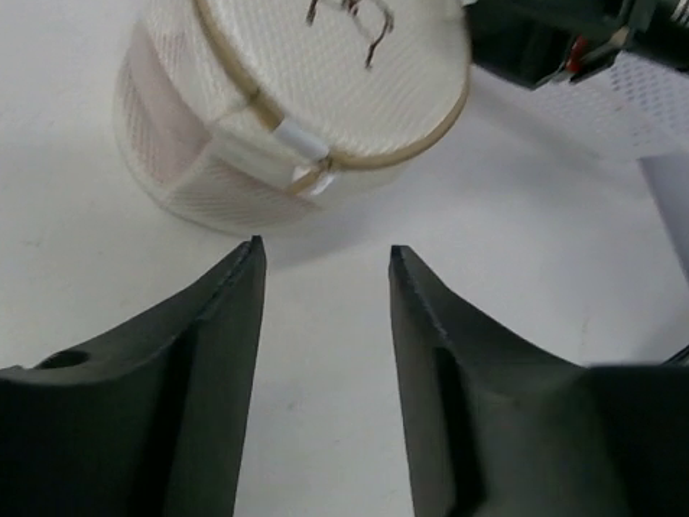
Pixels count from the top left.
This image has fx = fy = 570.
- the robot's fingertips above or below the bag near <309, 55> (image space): below
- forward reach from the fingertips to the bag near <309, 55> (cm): 12
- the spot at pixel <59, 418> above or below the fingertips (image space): below
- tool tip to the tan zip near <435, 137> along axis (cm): 12
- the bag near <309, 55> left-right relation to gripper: left
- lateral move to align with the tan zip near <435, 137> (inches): 2 right
